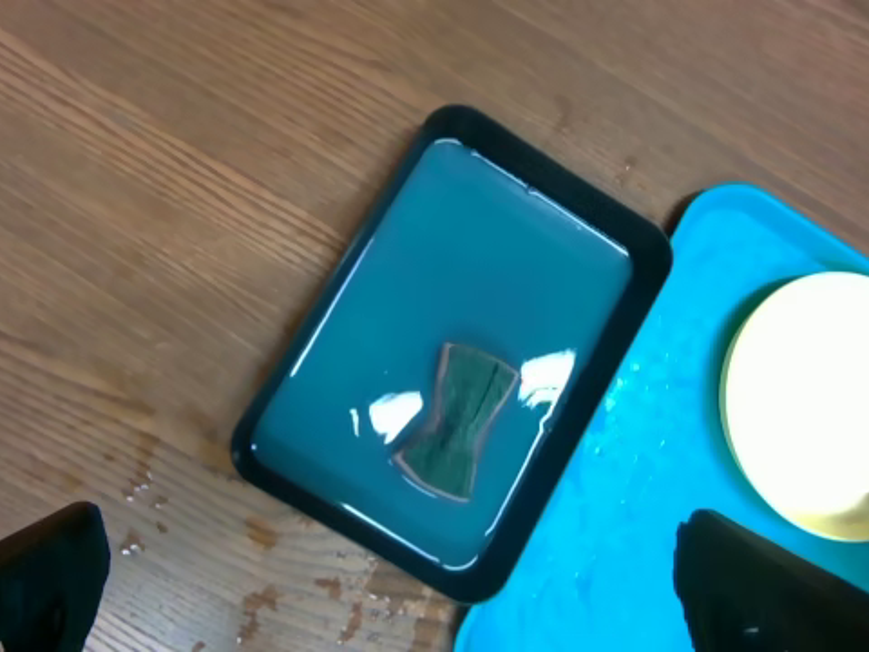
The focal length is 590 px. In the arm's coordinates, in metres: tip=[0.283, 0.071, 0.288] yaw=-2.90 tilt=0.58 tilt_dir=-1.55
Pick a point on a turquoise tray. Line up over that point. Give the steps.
Turquoise tray: pixel (585, 598)
Going straight down, the gripper lands at: (329, 425)
Gap right in the image ≈ 0.172 m
Gap up in the image ≈ -0.116 m
Image right, in the arm's axes = (cos(yaw), sin(yaw)) = (cos(-2.90), sin(-2.90)) = (-0.971, -0.239)
Image up, in the arm's axes = (-sin(yaw), cos(yaw)) = (0.239, -0.971)
Move = gap right × image right + gap up × image up = 0.172 × (-0.971, -0.239) + (-0.116) × (0.239, -0.971) = (-0.195, 0.072) m
Goal = tip + move = (0.283, 0.071) + (-0.195, 0.072) = (0.088, 0.143) m
Distance to move = √((-0.195)² + 0.072²) = 0.208 m
Lined up already (within 0.02 m)? 0.208 ≥ 0.02, so no
